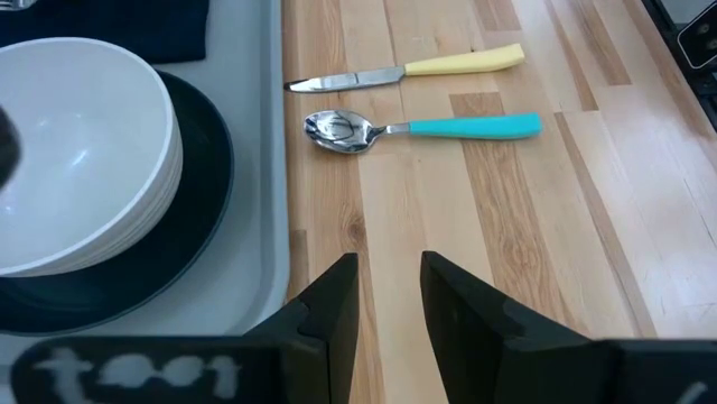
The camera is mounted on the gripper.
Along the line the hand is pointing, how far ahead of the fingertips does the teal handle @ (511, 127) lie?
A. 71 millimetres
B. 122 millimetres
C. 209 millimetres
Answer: C.
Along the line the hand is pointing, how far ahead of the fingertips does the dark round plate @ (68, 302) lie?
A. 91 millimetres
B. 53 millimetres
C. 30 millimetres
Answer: A.
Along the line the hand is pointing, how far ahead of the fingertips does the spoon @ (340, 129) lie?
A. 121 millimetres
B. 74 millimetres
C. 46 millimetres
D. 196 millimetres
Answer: D.
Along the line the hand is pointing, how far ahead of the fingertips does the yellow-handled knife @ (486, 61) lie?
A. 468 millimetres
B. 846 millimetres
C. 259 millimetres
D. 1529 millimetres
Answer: C.
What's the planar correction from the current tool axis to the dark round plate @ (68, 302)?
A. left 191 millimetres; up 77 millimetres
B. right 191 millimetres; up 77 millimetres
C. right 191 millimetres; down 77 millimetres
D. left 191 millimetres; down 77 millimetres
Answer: D.
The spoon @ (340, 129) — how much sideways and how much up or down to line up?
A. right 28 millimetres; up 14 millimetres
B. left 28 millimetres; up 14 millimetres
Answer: B.
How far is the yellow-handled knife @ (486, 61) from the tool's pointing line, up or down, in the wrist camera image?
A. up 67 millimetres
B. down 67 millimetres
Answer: A.
